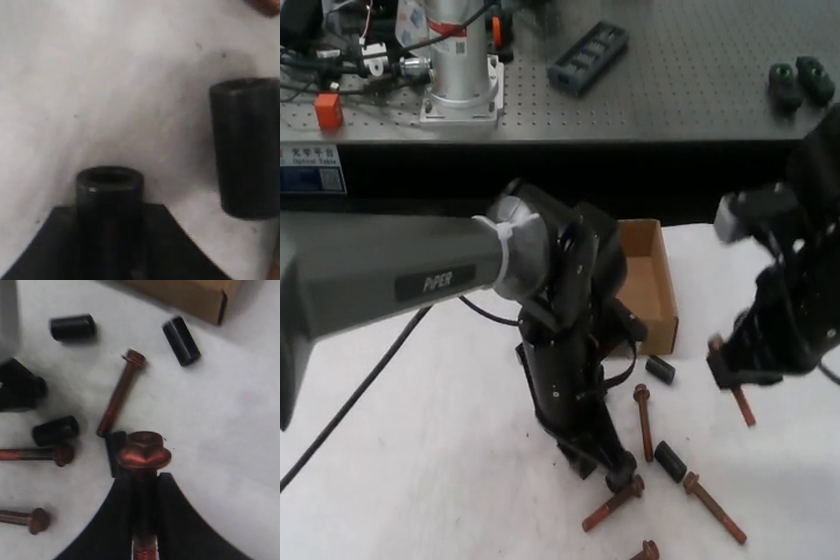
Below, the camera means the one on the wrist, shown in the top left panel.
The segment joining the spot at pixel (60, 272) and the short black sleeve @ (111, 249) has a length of 2.3 cm.
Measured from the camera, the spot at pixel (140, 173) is 11.8 cm away.
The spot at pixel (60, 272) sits 8.5 cm from the camera.
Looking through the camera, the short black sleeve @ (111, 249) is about 10.6 cm away.
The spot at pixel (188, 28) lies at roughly 11.6 cm from the camera.
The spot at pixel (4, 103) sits 11.4 cm from the camera.
